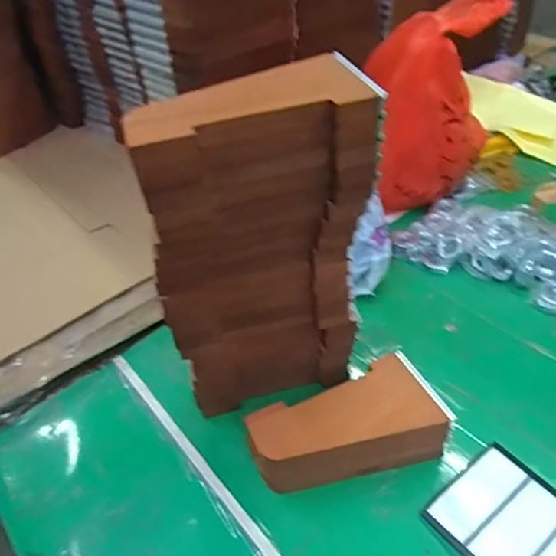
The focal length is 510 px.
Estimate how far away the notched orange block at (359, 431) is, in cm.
43.2
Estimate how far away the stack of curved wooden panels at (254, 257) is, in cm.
39.9
